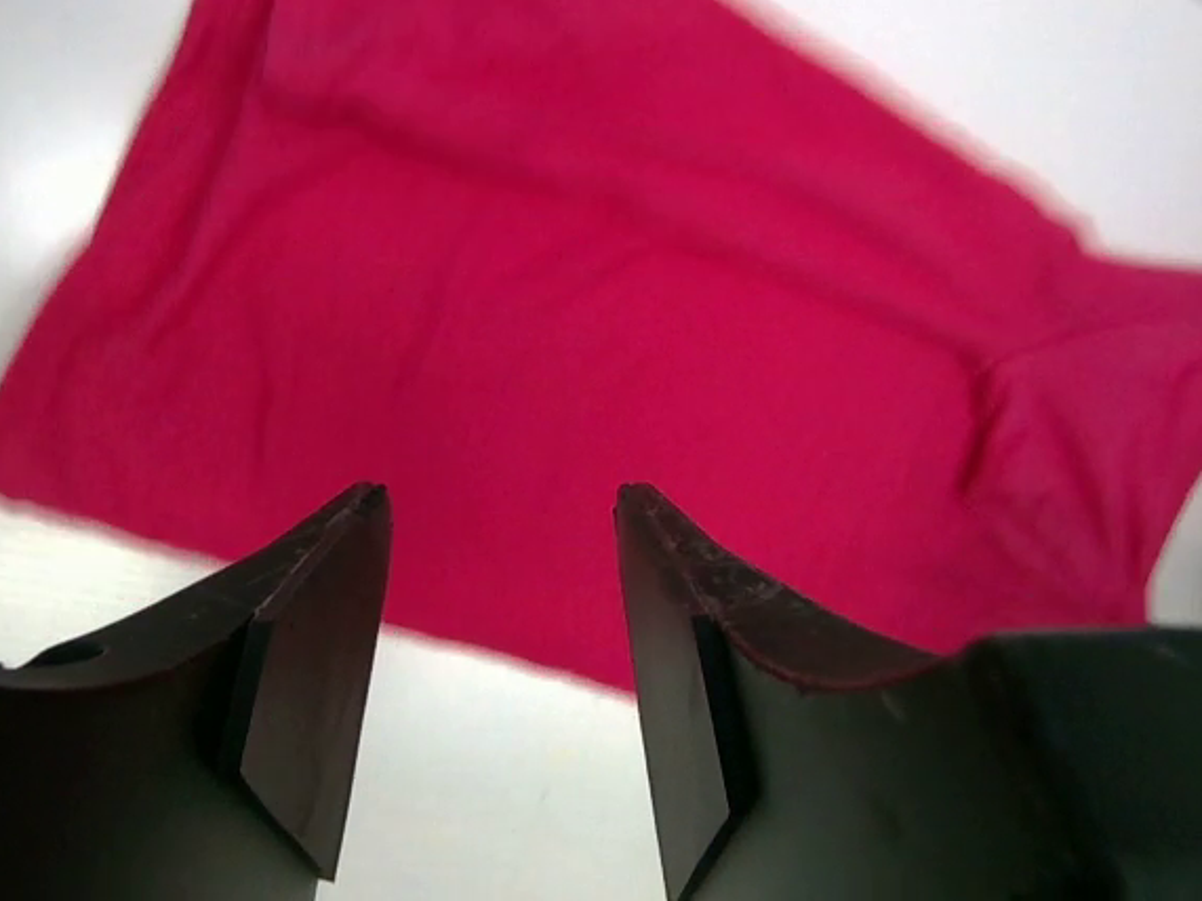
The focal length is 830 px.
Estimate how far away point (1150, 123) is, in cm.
47.5
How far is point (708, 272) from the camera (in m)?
0.384
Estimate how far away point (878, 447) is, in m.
0.432
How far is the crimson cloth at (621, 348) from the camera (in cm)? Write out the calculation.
Actual size ≈ 31.2 cm
Edges: (521, 656), (732, 11)
Size in the image = √((732 - 521)² + (656 - 11)²) = 679 px
Distance = focal length × actual size / size in the image = 830 × 31.2 / 679 = 38.1 cm
